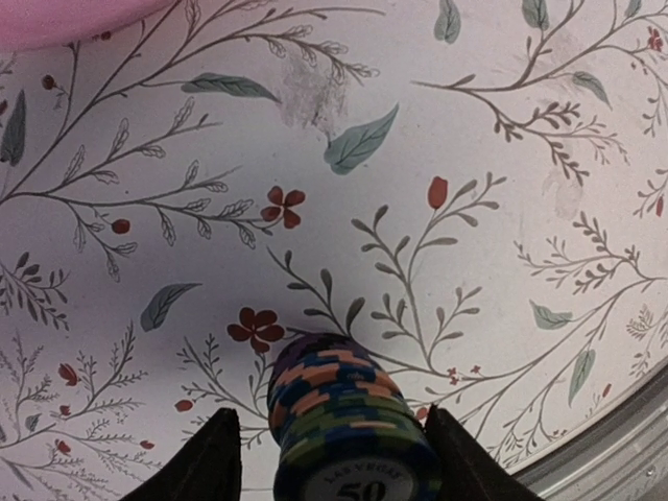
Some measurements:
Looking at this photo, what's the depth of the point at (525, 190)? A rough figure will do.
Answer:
about 12 centimetres
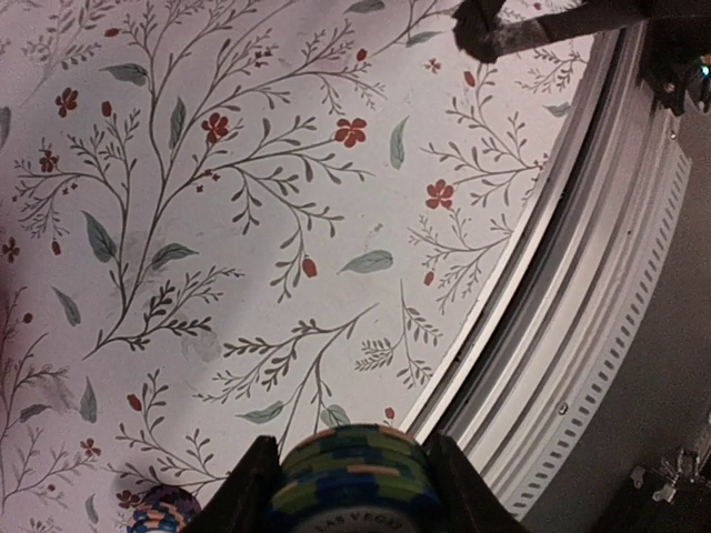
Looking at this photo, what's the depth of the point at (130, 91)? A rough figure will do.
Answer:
about 17 centimetres
